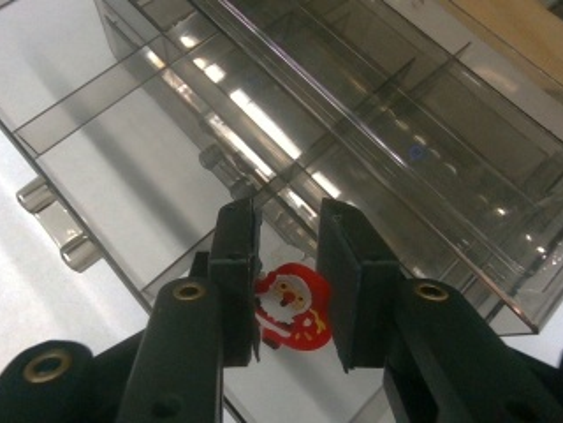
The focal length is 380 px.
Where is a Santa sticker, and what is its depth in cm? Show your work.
Pixel: (292, 293)
Edge pixels: (292, 263), (292, 348)
Apparent size = 348 − 263 = 85 px
True size ≈ 2.0 cm
Depth = focal length × true size / apparent size = 380 × 2.0 / 85 = 8.9 cm
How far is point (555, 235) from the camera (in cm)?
11.1
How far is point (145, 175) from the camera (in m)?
0.22
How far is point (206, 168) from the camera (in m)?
0.22
